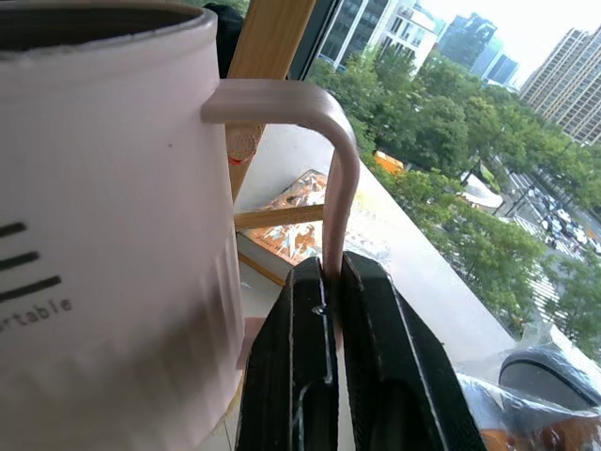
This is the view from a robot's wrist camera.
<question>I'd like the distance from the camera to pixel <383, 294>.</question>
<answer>7.3 centimetres</answer>
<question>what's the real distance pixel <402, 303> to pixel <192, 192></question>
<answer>4.7 centimetres</answer>
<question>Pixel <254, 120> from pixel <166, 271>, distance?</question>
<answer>3.4 centimetres</answer>
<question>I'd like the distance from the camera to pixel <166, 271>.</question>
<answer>7.4 centimetres</answer>
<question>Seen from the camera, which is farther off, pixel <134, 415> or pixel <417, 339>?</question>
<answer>pixel <134, 415></answer>
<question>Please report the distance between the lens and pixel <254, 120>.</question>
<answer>7.2 centimetres</answer>
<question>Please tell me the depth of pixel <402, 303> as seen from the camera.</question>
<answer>7.2 centimetres</answer>
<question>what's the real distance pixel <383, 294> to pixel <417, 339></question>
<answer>1.1 centimetres</answer>
